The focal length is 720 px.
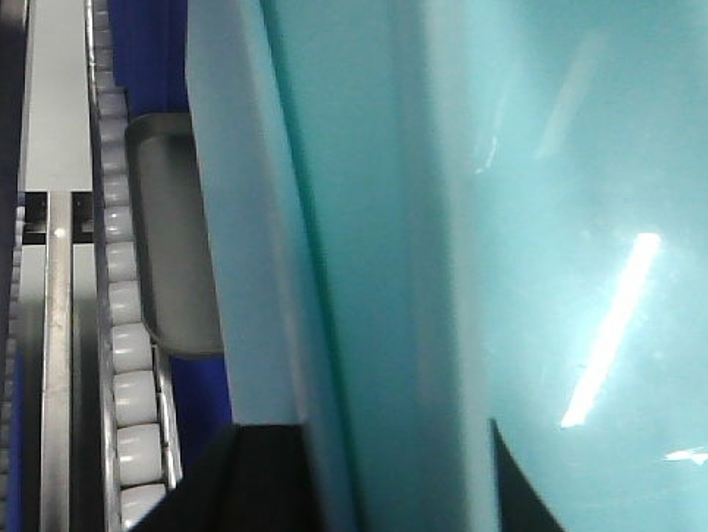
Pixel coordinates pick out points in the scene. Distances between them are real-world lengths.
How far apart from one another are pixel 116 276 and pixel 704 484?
15.19 inches

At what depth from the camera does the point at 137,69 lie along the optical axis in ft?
1.728

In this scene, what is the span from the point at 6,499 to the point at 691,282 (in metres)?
0.333

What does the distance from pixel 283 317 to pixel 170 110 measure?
0.486 m

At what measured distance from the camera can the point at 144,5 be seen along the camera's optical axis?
0.477 metres

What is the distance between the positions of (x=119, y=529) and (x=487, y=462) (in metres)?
0.369

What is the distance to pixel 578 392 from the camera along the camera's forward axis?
209mm

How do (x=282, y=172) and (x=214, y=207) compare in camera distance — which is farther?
(x=214, y=207)

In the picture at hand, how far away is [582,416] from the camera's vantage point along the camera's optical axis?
0.209 metres

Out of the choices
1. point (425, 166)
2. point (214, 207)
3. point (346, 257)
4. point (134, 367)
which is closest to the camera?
point (425, 166)

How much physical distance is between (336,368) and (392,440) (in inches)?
0.57

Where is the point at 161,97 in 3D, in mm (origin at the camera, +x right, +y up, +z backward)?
(-148, 130, -558)

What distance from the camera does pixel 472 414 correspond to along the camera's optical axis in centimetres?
7.5

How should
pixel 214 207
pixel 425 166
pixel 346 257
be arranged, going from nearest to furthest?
pixel 425 166
pixel 346 257
pixel 214 207

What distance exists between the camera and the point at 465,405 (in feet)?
0.246

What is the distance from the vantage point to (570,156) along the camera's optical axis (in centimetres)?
21.7

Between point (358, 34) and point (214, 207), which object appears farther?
point (214, 207)

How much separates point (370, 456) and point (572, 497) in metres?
0.142

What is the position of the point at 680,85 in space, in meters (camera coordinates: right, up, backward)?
(0.100, 0.055, -0.226)

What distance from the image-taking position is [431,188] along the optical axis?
7.6 centimetres

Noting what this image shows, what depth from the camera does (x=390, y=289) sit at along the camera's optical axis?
0.284ft

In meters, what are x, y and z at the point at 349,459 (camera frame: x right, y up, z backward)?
(-0.001, -0.024, -0.092)
